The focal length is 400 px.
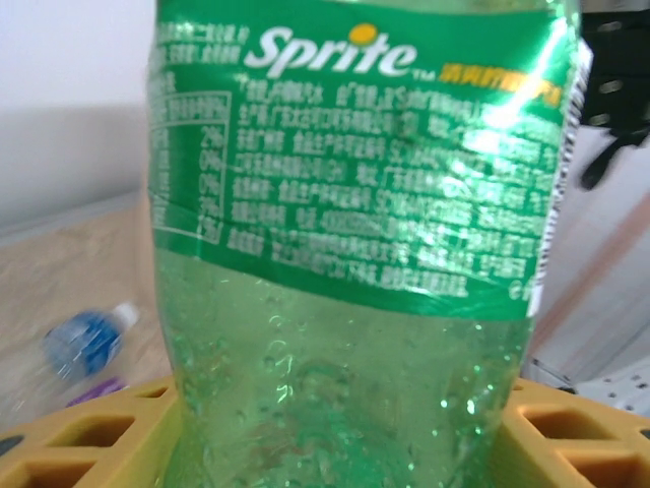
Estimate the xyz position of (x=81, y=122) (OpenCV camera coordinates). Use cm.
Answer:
(-40.7, -20.2, 66.7)

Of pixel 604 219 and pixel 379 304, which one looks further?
pixel 604 219

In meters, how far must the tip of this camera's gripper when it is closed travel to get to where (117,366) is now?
0.446

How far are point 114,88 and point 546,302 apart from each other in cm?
87.1

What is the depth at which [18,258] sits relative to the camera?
0.532 m

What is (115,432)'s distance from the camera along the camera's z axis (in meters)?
0.070

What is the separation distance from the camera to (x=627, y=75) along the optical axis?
185mm

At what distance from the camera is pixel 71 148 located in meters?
0.675

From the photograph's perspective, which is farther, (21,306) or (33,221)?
(33,221)

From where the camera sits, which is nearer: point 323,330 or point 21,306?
point 323,330

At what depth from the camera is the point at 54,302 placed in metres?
0.497

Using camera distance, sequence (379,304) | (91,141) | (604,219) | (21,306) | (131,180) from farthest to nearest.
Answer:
(131,180), (91,141), (604,219), (21,306), (379,304)

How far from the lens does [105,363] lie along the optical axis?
0.421m

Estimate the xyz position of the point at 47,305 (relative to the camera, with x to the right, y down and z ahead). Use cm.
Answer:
(-34.2, 8.0, 48.9)

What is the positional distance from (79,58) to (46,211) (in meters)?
0.273

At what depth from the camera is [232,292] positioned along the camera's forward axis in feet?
0.198

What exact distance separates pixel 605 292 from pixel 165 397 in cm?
80.3

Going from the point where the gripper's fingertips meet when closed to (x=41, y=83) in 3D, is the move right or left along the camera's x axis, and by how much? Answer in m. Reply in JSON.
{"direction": "left", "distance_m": 0.415}

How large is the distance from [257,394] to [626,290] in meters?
0.809

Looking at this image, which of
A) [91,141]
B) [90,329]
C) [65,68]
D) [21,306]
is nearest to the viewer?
[90,329]

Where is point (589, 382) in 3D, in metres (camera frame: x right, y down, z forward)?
(0.302, 0.159, 0.440)

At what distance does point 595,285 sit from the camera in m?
0.685

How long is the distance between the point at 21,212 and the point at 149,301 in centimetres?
31.2

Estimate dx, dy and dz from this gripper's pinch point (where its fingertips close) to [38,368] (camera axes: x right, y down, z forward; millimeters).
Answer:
(-268, 86, 276)

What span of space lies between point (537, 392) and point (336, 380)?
0.142 feet

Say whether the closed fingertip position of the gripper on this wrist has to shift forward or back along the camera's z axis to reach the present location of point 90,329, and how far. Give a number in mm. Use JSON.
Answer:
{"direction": "forward", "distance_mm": 316}

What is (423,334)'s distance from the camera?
5.6cm
